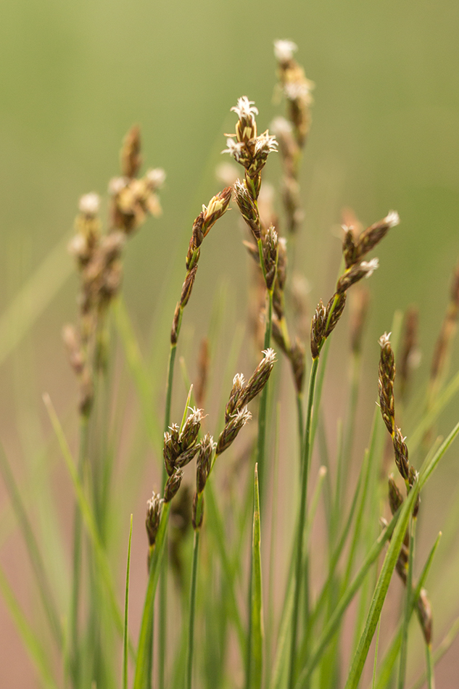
<question>From where the camera stands, is the out-of-focus grass blade @ <86, 517> or the thin stalk @ <264, 405> closer?
A. the out-of-focus grass blade B. the thin stalk</question>
<answer>B. the thin stalk</answer>
